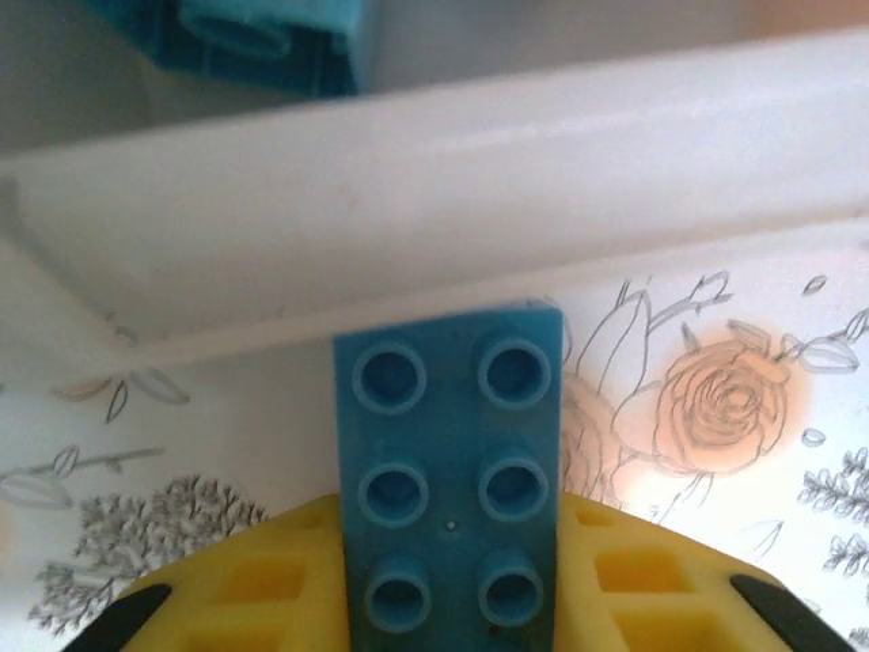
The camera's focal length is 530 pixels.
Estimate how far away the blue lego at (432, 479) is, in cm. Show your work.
Real size ≈ 3.0 cm
Edge pixels: (341, 479), (557, 479)
Apparent size = 557 - 341 = 216 px
Distance from the camera = focal length · real size / apparent size = 530 · 3.0 / 216 = 7.4 cm
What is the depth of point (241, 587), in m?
0.070
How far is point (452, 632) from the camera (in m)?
0.077
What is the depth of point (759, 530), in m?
0.104
